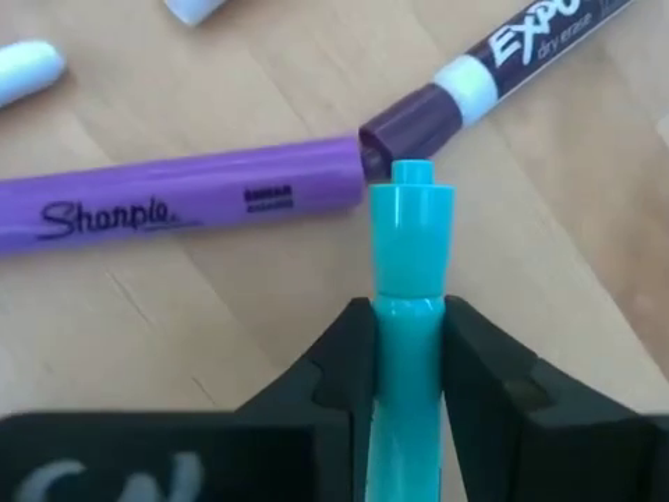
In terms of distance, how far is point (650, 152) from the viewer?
0.14m

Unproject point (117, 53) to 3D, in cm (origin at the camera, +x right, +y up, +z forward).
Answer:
(-5.5, 5.0, 11.9)

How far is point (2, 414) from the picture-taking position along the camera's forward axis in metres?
0.11

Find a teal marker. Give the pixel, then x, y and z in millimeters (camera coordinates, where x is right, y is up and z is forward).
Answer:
[409, 307], at (16, -12, 94)

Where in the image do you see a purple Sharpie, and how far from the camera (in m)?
[144, 207], 0.106 m

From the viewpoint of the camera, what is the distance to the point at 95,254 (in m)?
0.12

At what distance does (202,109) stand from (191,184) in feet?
0.09

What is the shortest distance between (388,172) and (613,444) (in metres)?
0.09

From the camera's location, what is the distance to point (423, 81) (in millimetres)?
130

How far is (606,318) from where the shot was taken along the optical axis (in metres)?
0.14

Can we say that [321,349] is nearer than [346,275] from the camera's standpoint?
Yes

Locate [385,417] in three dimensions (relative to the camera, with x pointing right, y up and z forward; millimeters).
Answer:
(11, -35, 96)

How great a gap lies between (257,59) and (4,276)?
8.3 cm

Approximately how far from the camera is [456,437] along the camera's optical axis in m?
0.09

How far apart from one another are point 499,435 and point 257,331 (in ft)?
0.23

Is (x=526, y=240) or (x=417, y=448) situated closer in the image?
(x=417, y=448)

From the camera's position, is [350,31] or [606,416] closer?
[606,416]

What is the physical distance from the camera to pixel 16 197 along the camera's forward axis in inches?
4.06

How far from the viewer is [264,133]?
124 mm
